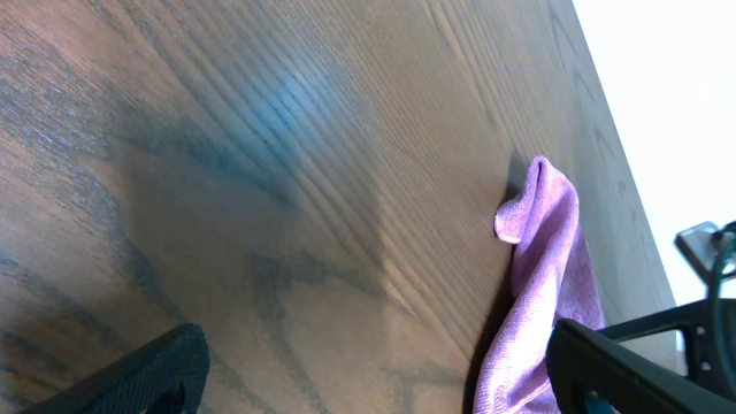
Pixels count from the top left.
Between the surface at <362, 247> and the surface at <45, 391>, the one more in the foreground is the surface at <45, 391>.
The distance between the camera and the surface at <622, 237> comes out to 23.7 inches.
Seen from the camera, the surface at <445, 231> lies at a depth of 10.2 inches.
Straight-line distance, the surface at <445, 231> to the surface at <160, 155>: 7.1 inches.
The distance from the camera to the surface at <362, 152> is 8.2 inches.
The distance between the camera and the surface at <707, 323> comes out to 9.1 inches.
The direct distance between the surface at <362, 247> and the surface at <362, 152> works out to 2.1 inches.
The scene depth at the surface at <160, 155> is 5.4 inches.
